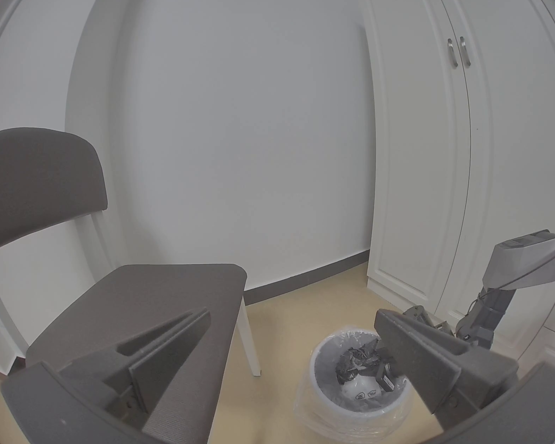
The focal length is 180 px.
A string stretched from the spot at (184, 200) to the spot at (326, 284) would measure 84.1cm.
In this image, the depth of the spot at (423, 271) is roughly 56.7cm.
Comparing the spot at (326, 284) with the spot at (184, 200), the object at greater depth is the spot at (326, 284).
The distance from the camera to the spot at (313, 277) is 99.8cm.
